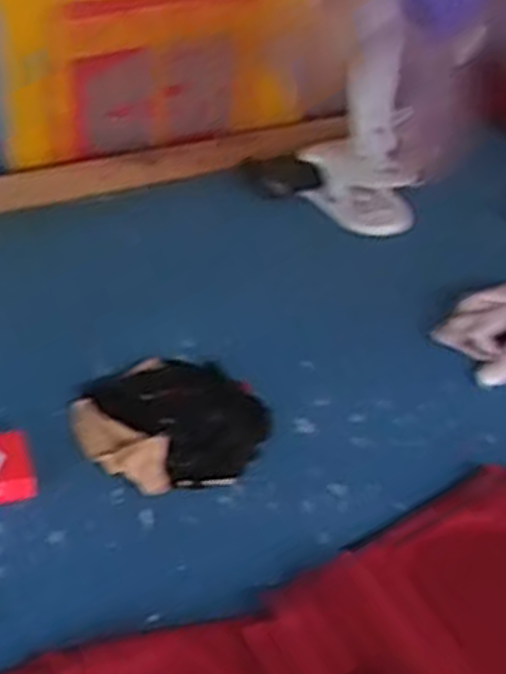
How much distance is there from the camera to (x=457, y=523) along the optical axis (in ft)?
2.55

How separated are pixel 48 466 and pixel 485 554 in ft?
1.19

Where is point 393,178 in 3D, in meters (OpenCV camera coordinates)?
(0.162, -0.182, 1.145)

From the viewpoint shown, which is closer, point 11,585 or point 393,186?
point 11,585

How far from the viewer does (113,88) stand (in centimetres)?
127.3

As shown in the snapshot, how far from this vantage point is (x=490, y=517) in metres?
0.79

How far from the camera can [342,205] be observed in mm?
1136

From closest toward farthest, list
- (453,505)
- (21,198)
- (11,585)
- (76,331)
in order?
(11,585) < (453,505) < (76,331) < (21,198)

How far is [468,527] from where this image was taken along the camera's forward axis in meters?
0.78

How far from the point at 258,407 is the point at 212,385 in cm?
4.7

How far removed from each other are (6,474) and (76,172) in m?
0.49

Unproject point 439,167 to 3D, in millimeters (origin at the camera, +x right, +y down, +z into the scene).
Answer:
(210, -191, 1123)

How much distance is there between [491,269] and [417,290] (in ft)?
0.29

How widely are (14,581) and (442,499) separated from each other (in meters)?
0.36

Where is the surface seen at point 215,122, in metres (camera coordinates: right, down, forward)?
(-0.052, -0.284, 1.295)

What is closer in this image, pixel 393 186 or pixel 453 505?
pixel 453 505

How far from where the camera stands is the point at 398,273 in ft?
3.65

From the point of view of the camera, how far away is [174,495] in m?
0.76

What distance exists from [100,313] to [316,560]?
368 mm

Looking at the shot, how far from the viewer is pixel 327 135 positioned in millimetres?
1127

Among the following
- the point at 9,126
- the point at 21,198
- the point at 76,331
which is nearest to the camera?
the point at 76,331

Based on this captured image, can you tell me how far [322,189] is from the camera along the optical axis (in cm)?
114.8

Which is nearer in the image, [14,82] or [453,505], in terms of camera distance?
[453,505]
